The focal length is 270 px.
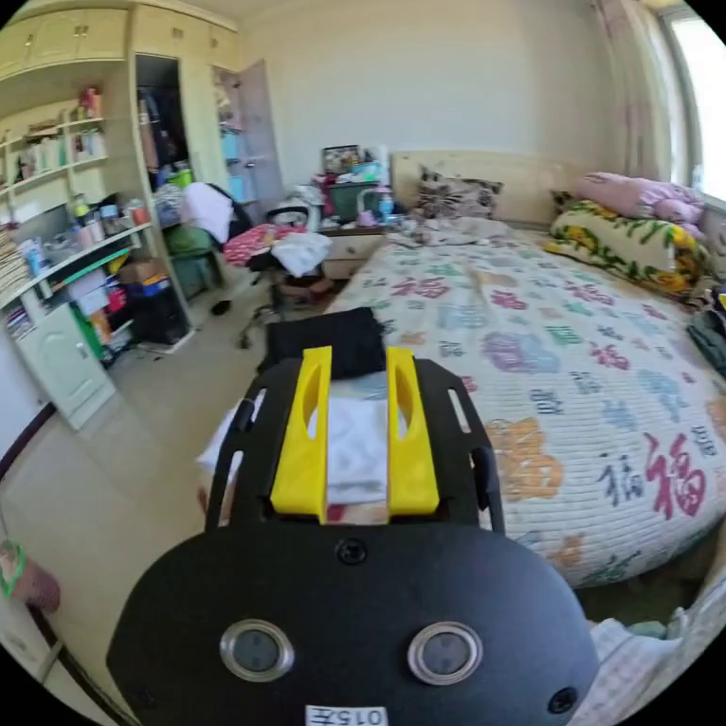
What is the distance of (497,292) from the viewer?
0.896 meters

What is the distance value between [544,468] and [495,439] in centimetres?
10.2

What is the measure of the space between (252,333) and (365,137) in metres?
2.016

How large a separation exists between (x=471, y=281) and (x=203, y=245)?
2234 millimetres

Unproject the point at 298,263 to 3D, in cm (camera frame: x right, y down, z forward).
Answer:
(-34.6, -52.3, 132.7)

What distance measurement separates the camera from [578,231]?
47.02 inches

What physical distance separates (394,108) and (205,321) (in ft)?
8.487

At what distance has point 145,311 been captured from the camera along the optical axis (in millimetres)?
1680

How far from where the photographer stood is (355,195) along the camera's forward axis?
1.947m

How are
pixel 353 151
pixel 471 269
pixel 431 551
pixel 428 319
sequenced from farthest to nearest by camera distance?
1. pixel 353 151
2. pixel 471 269
3. pixel 428 319
4. pixel 431 551

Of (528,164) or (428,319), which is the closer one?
(428,319)

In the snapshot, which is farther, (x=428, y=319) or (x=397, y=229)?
(x=397, y=229)

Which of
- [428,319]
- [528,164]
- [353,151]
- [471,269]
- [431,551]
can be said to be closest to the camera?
[431,551]

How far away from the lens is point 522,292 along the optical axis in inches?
34.89

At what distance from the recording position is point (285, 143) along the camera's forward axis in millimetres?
2068

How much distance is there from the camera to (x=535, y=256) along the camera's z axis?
1255mm

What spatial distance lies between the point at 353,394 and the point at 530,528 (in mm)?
408

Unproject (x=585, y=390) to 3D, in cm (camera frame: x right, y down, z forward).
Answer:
(49.0, 7.0, 46.9)

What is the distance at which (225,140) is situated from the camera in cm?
193.6

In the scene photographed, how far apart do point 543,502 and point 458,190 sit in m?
2.176

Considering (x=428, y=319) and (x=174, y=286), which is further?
(x=174, y=286)

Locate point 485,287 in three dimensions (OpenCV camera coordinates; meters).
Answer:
(0.475, -0.283, 0.937)

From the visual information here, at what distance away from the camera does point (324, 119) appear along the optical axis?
6.100ft
